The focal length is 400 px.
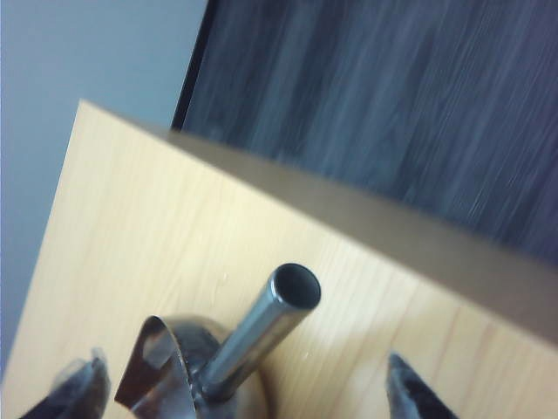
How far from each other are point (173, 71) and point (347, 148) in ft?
3.263

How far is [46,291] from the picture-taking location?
0.561m

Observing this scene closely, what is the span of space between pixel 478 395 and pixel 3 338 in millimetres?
1961

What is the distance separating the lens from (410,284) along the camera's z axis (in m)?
0.186

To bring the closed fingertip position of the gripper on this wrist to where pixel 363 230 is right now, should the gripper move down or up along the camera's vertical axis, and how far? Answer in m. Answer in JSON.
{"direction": "up", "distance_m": 0.022}

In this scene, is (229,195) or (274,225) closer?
(274,225)

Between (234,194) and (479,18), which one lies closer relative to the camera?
(234,194)

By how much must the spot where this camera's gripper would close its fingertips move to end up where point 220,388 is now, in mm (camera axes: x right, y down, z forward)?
(-20, 43, 82)

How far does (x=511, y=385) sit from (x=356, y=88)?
1.205 meters

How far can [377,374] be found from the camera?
0.190m

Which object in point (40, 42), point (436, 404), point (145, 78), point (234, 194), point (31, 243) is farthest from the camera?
point (145, 78)

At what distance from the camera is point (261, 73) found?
5.277 ft

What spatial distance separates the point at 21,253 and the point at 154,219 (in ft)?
5.079

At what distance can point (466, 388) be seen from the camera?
0.533 ft

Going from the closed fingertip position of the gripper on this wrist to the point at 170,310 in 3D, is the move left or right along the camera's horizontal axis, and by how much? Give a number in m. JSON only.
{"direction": "left", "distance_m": 0.085}

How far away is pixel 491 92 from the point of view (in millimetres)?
975

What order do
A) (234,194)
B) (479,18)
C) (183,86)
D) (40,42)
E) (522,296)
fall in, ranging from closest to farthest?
(522,296), (234,194), (479,18), (40,42), (183,86)

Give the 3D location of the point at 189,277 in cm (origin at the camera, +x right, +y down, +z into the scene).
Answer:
(-7.5, 5.5, 31.5)

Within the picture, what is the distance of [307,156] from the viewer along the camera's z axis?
1370 mm

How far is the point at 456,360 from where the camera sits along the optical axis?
0.548ft

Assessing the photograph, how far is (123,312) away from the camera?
387mm

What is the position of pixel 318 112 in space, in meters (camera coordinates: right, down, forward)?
(0.119, -0.330, 1.361)

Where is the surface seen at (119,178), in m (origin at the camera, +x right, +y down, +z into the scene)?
(-0.184, -0.033, 0.443)

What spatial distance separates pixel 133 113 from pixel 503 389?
1819 millimetres

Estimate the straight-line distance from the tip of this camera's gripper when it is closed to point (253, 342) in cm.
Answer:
5.1

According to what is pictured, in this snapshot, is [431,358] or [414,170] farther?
[414,170]

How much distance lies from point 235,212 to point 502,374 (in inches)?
7.39
